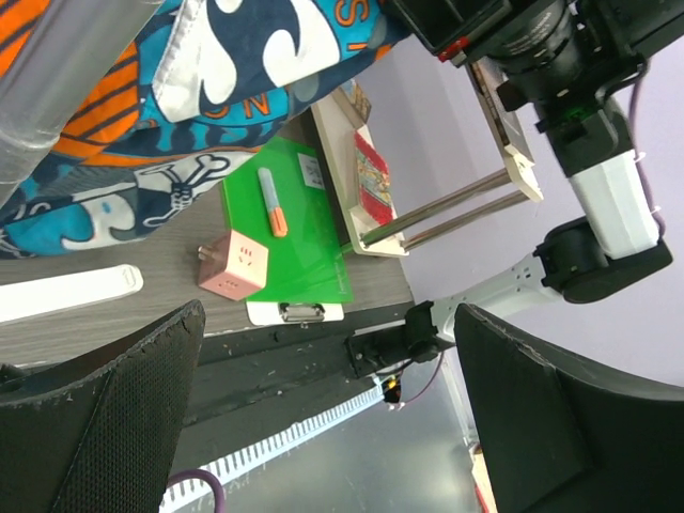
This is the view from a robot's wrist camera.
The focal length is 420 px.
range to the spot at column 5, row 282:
13.8 in
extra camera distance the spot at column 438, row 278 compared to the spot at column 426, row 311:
12.5 in
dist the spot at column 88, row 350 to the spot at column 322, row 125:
22.4 in
